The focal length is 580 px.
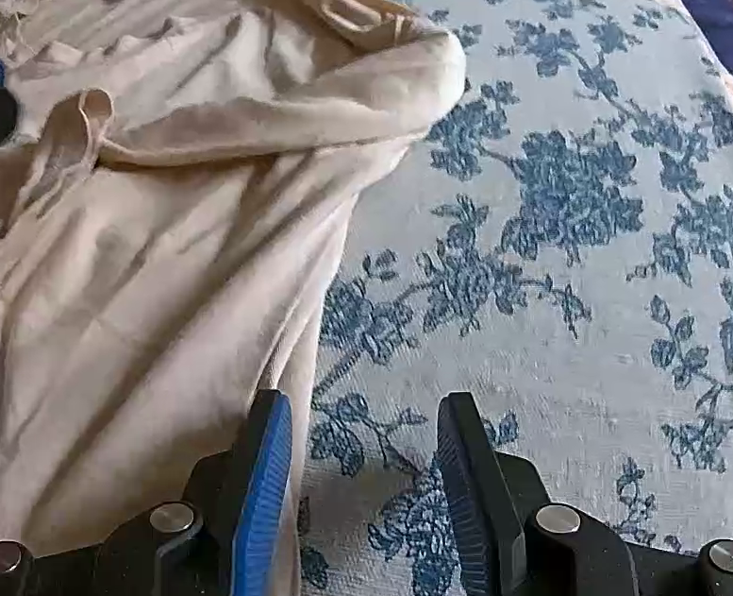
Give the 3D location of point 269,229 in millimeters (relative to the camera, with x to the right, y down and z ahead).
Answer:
(-30, -21, 179)

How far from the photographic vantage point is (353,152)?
0.20 meters

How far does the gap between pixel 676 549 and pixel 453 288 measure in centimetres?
10.0

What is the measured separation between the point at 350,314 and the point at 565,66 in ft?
0.59

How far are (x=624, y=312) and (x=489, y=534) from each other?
0.11m

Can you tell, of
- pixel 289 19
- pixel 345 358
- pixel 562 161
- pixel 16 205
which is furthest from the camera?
pixel 289 19

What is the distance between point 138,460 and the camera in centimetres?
13.3

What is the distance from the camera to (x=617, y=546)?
0.07m

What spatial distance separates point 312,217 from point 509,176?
79mm

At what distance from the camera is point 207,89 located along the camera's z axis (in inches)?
10.01

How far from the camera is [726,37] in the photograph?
2.841 ft

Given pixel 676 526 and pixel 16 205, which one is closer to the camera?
pixel 676 526

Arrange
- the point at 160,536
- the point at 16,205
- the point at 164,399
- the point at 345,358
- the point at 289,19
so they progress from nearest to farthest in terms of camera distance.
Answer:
the point at 160,536 → the point at 164,399 → the point at 345,358 → the point at 16,205 → the point at 289,19

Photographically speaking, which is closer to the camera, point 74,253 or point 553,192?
point 74,253

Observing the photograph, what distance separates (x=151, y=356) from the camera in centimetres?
15.4

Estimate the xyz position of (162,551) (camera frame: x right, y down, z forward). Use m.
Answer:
(-0.028, 0.036, 0.073)

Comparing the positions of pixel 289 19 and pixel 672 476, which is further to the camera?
pixel 289 19

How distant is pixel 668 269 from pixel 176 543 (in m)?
0.17

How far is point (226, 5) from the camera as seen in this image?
322 mm

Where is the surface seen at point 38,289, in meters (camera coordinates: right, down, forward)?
(-0.106, -0.001, 0.168)

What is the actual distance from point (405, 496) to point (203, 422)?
53 mm

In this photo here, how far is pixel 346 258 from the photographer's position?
7.35 inches

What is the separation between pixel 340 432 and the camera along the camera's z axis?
0.15m
